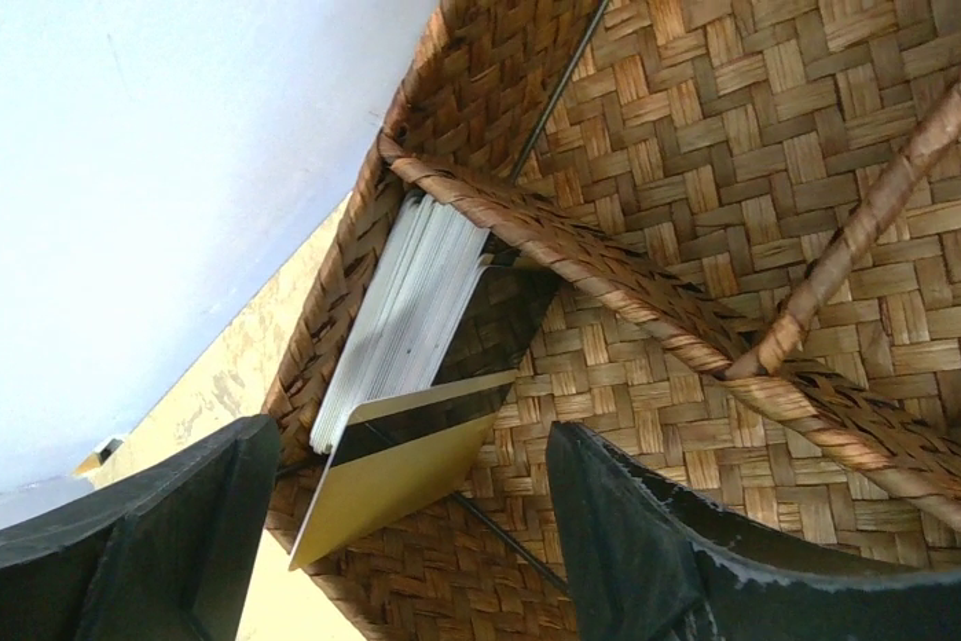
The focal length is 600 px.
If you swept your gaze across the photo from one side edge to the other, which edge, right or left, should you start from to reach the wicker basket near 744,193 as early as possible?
right

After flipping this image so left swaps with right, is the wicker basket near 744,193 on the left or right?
left

